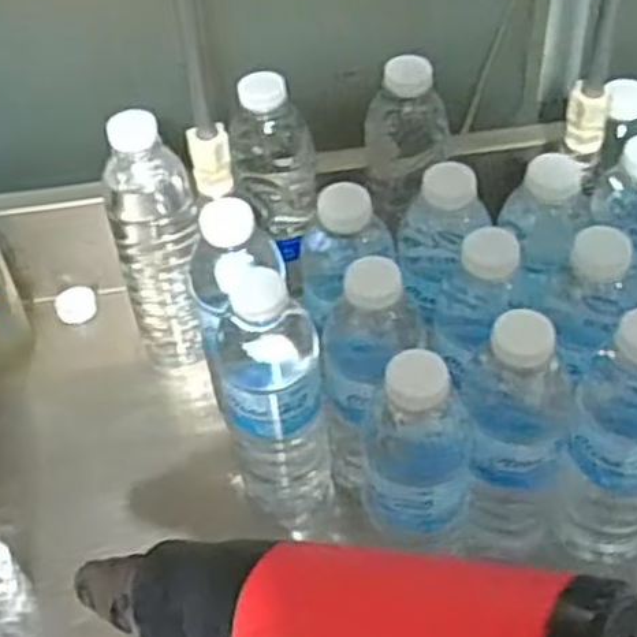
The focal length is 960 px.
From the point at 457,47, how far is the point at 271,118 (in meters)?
0.41

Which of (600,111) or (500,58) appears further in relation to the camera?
(500,58)

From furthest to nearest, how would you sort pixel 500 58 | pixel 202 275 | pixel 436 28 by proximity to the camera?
pixel 436 28
pixel 500 58
pixel 202 275

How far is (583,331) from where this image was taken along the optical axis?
1.821 feet

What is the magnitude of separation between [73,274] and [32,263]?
3.4cm

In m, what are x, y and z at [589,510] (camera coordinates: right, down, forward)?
(0.162, 0.114, 0.580)

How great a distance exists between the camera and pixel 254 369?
1.850ft

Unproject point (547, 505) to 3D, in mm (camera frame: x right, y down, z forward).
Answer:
(138, 112, 585)

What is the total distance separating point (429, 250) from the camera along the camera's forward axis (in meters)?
0.60

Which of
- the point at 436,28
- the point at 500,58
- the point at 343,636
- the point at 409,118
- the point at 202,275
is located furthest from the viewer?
the point at 436,28

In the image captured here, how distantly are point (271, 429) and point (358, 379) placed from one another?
6.6cm

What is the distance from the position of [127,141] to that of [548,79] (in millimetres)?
333

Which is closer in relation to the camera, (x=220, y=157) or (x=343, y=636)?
(x=343, y=636)

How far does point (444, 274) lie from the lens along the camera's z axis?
593 mm

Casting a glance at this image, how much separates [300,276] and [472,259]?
0.394ft

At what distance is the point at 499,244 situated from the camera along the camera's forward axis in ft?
1.74

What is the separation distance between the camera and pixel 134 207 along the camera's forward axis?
2.116ft

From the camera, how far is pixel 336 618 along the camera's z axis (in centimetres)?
37.2

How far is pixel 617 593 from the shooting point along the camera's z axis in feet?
1.10

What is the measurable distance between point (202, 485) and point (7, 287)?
8.70 inches

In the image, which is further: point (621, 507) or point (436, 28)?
point (436, 28)

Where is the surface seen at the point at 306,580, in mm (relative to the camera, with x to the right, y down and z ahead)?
(-5, 105, 392)

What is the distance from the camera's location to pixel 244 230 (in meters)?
0.56
